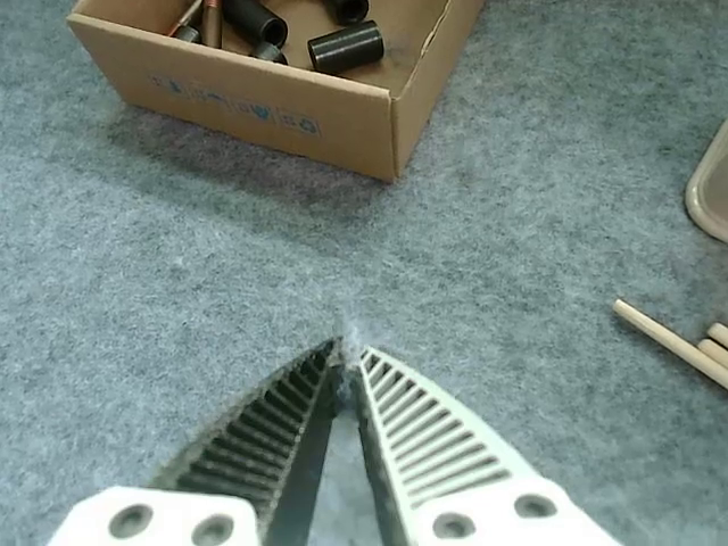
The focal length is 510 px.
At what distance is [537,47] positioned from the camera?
264 millimetres

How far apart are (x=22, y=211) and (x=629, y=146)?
0.278 meters

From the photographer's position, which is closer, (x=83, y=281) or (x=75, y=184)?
(x=83, y=281)

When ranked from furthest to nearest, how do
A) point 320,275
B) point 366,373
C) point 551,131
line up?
point 551,131
point 320,275
point 366,373

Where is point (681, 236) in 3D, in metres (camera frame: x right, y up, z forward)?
(0.130, 0.014, 0.209)

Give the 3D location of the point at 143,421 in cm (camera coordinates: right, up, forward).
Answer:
(-8.0, -5.6, 18.9)

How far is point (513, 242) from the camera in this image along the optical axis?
213 mm

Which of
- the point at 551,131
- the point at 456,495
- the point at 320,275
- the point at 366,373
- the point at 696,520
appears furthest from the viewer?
the point at 551,131

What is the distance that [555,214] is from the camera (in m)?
0.218

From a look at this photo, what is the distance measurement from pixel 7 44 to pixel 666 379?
0.373 metres

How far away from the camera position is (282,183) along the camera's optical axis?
0.234 m

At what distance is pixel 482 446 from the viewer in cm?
9.4

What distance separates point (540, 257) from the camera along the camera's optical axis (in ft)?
0.687

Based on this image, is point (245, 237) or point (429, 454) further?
point (245, 237)

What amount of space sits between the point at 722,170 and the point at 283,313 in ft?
0.588

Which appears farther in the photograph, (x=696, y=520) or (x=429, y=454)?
(x=696, y=520)

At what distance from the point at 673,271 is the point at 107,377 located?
0.224m

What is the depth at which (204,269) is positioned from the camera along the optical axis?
0.712 ft

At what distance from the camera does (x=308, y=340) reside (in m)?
0.199

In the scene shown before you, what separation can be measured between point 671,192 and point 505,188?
0.069 meters

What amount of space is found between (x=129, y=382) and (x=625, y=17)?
0.295 meters

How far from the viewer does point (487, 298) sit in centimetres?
20.2

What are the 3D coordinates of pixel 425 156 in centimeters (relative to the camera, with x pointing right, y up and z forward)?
(2.9, 5.2, 23.7)
